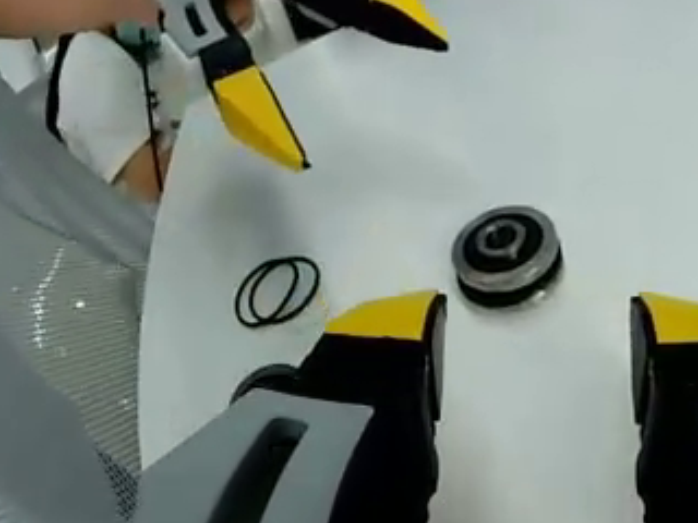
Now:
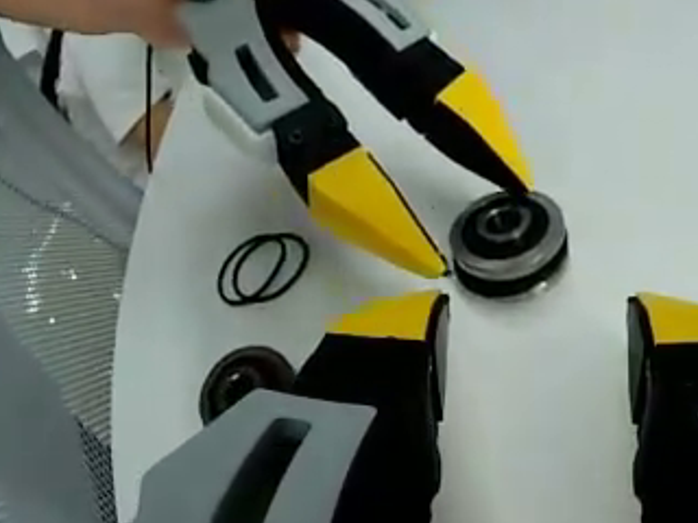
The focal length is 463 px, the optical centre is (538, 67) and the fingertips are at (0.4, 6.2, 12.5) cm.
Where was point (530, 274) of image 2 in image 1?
[527, 285]
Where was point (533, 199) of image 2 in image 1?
[527, 215]
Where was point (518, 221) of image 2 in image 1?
[513, 236]
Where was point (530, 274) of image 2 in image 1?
[527, 285]
